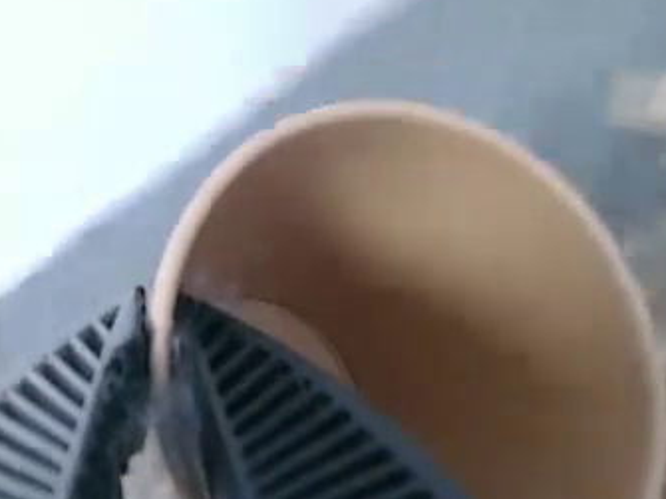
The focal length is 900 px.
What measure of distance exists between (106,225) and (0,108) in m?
0.115

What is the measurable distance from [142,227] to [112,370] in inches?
19.08

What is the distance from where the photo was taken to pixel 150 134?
1.880ft

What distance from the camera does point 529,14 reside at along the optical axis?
48.9 centimetres

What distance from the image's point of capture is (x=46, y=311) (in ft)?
1.918

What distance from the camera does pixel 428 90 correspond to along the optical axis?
19.42 inches

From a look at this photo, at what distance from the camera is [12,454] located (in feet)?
0.308

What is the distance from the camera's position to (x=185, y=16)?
51.7 centimetres

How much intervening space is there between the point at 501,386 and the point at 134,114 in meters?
0.430

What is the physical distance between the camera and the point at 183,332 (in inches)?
4.75

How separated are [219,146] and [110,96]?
8.3 centimetres

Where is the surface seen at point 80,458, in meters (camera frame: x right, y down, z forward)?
(-0.026, 0.022, 0.093)

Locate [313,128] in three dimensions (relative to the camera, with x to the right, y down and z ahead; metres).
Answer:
(-0.003, -0.020, 0.148)

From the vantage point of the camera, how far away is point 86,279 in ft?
1.914

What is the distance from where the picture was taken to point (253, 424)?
0.343 feet

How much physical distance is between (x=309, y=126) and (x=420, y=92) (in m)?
0.358

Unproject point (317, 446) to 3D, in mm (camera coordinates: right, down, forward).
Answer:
(-2, 21, 100)
